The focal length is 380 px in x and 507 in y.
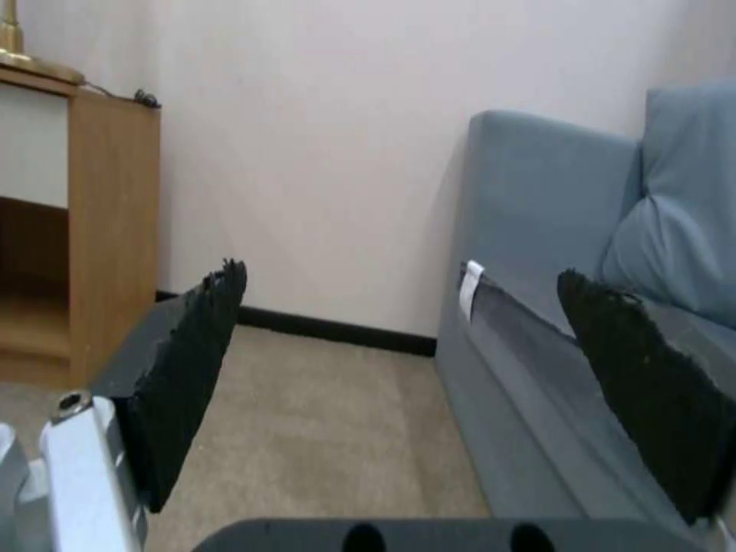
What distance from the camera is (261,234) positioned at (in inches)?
42.98

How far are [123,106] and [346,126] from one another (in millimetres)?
537

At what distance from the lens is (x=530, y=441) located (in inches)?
20.90

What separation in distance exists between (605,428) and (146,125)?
0.992m

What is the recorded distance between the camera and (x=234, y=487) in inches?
24.13

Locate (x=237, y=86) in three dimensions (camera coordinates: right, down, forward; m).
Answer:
(-0.363, -0.398, 1.023)

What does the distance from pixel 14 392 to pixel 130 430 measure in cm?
88.8

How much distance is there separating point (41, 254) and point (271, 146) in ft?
2.081

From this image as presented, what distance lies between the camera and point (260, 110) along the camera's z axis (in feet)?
3.402

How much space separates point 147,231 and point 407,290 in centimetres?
72.4

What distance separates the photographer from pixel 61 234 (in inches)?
37.82

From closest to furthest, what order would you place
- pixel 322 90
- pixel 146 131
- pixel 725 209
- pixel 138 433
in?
pixel 138 433 < pixel 725 209 < pixel 146 131 < pixel 322 90

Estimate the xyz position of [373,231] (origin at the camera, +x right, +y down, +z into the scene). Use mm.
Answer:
(16, -103, 1114)

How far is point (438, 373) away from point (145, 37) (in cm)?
107.1

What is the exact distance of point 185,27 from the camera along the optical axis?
3.245 feet

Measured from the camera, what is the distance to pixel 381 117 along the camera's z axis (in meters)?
1.061

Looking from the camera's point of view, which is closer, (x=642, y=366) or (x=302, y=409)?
(x=642, y=366)

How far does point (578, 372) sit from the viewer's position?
0.443m

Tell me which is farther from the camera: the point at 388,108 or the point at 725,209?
the point at 388,108

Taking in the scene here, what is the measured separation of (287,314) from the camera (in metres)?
1.130

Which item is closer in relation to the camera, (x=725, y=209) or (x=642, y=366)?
(x=642, y=366)

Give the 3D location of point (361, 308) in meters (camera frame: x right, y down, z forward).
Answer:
(-0.021, 0.071, 1.151)

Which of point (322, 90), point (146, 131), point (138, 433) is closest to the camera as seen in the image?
point (138, 433)
